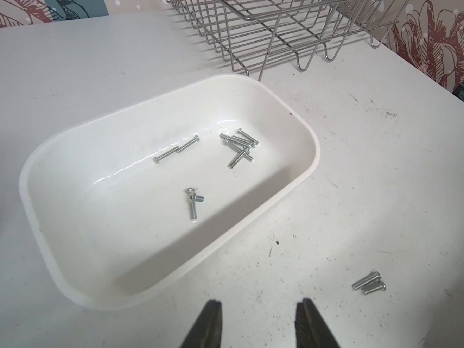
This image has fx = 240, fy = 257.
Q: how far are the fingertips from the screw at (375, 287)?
My estimate: 19.8 centimetres.
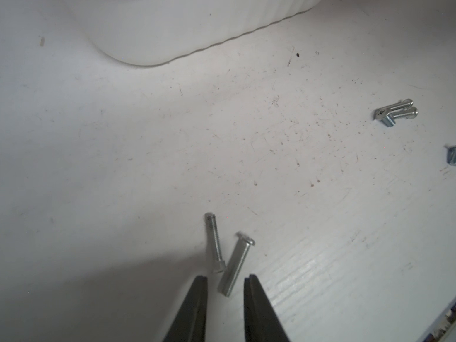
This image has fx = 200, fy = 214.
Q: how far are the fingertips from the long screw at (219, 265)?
My estimate: 2.4 centimetres.
